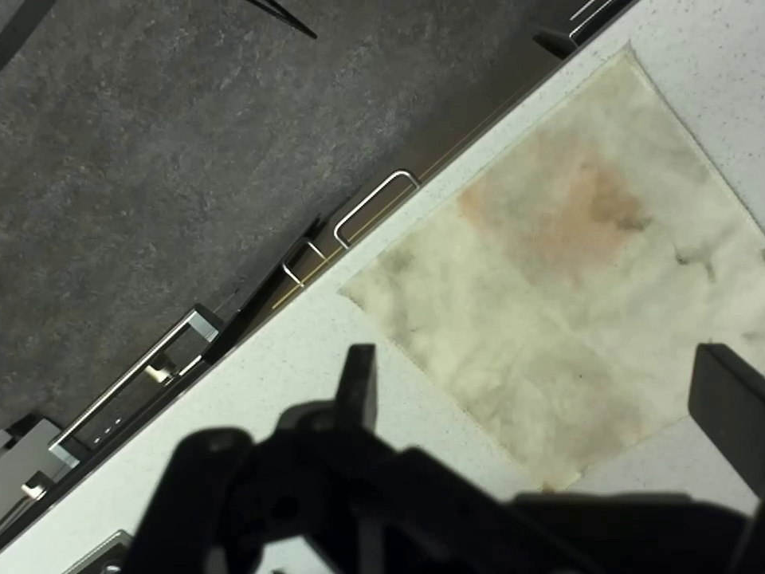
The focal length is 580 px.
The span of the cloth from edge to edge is 0.289 metres.
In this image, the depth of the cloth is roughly 0.475 metres.
